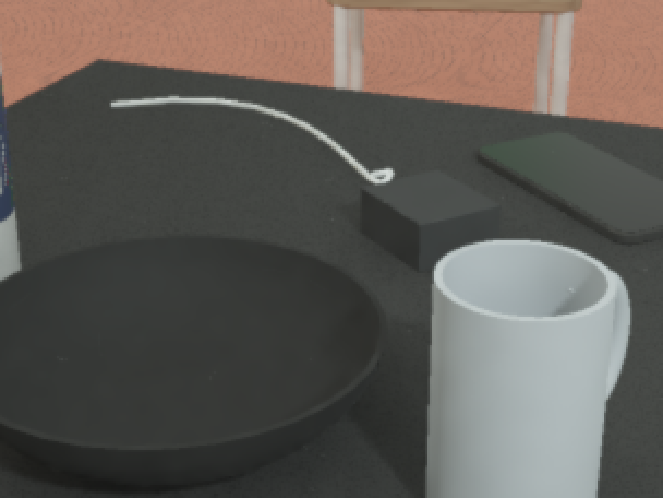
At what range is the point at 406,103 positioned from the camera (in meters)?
0.959

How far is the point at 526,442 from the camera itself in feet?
1.503

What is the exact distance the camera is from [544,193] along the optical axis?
0.785 m

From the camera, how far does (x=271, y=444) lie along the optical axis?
0.480 metres

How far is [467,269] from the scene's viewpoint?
49.3 centimetres

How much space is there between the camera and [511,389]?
45.0cm

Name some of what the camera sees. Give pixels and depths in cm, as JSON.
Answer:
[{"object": "mug", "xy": [520, 394], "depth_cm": 45.0}]

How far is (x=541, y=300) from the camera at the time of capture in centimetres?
50.2
